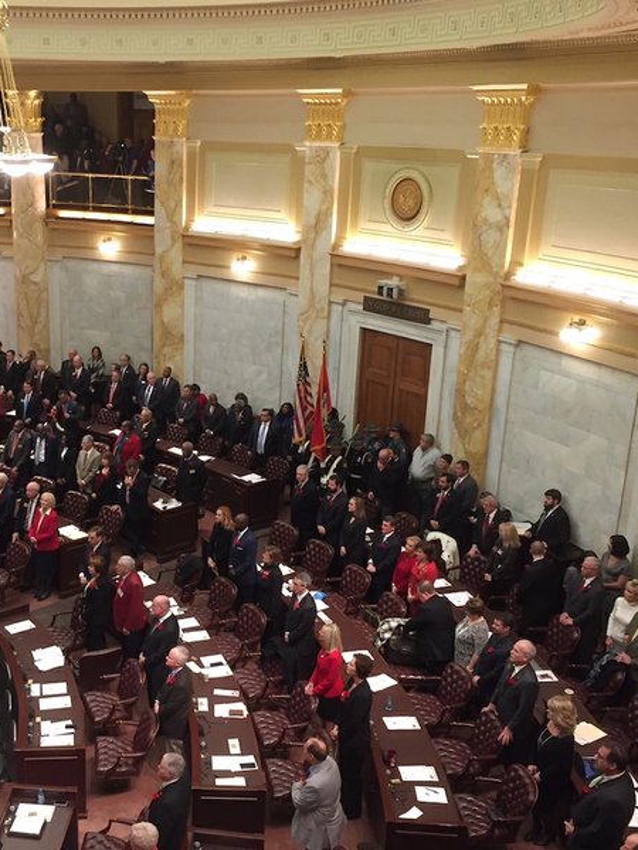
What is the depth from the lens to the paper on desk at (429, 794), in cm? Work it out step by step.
Edges: (415, 794), (446, 795)
Real span across the line of sight ≈ 24.1 cm
Apparent span = √((446 - 415)² + (795 - 794)²) = 31 px
Focal length ≈ 950 px
Distance from the camera = focal length · real span / apparent span = 950 · 24.1 / 31 = 738.5 cm
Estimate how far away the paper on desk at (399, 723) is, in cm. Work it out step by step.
Edges: (383, 723), (419, 723)
Real span across the line of sight ≈ 30.7 cm
Apparent span = 419 - 383 = 36 px
Distance from the camera = focal length · real span / apparent span = 950 · 30.7 / 36 = 810.1 cm
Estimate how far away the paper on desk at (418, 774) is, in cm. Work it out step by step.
Edges: (399, 773), (437, 773)
Real span across the line of sight ≈ 29.8 cm
Apparent span = 437 - 399 = 38 px
Distance from the camera = focal length · real span / apparent span = 950 · 29.8 / 38 = 745.0 cm
